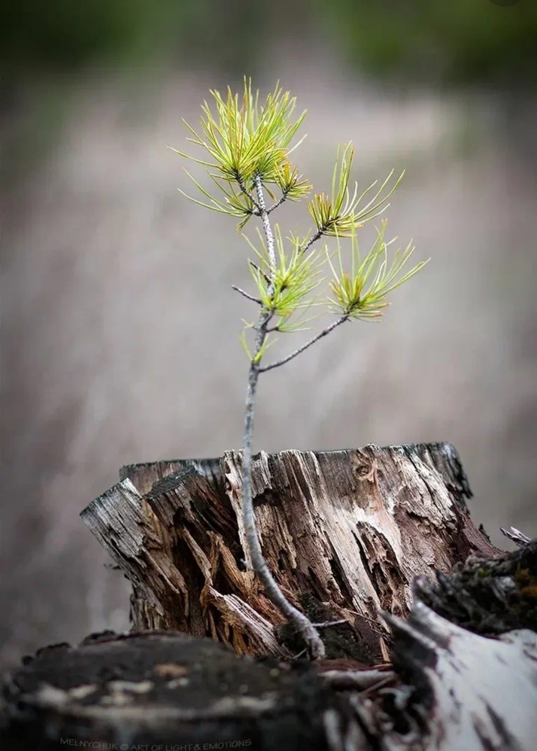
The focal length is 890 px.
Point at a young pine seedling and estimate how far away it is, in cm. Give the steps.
Pixel: (289, 259)
Edge pixels: (280, 88), (316, 655)
Span in the image = sqrt((316 - 280)^2 + (655 - 88)^2) = 568 px
Physical span ≈ 38.0 cm
Distance = focal length * physical span / span in the image = 890 * 38.0 / 568 = 59.5 cm
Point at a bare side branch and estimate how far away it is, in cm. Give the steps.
Pixel: (304, 345)
Edge pixels: (260, 373), (348, 317)
Span in the image = sqrt((348 - 260)^2 + (373 - 317)^2) = 104 px
Physical span ≈ 6.3 cm
Distance = focal length * physical span / span in the image = 890 * 6.3 / 104 = 53.9 cm
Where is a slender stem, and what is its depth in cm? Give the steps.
Pixel: (245, 473)
Edge pixels: (257, 176), (313, 657)
Span in the image = sqrt((313 - 257)^2 + (657 - 176)^2) = 484 px
Physical span ≈ 28.6 cm
Distance = focal length * physical span / span in the image = 890 * 28.6 / 484 = 52.6 cm
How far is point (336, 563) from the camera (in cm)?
63.2
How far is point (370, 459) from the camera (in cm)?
67.6
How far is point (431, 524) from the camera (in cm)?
66.5
